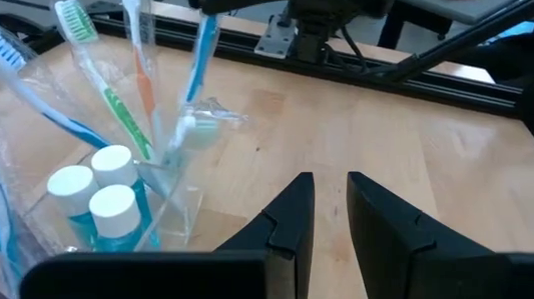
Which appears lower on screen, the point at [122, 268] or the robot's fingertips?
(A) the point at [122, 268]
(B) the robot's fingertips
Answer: A
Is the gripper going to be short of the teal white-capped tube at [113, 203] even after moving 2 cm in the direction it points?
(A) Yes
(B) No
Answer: A
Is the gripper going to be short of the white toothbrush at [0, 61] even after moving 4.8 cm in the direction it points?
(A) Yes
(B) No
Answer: A
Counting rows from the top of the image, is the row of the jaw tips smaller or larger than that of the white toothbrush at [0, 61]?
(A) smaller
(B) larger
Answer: B
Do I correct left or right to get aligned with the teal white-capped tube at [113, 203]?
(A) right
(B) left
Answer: B
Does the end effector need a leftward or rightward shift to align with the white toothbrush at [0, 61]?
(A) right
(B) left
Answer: B
